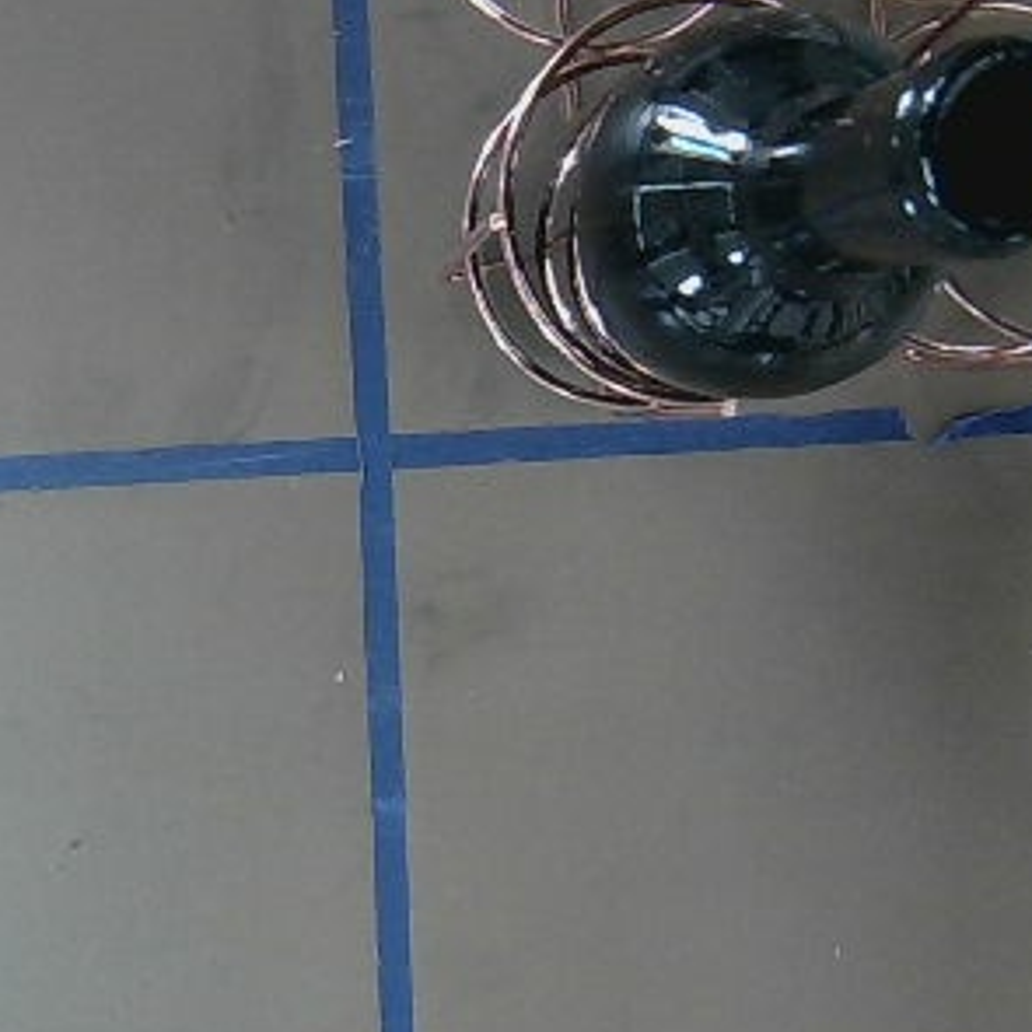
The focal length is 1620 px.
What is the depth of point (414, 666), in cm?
47.1
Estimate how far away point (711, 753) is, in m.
0.477
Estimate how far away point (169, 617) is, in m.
0.467
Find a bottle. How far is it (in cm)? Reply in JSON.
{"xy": [778, 190], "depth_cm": 27.2}
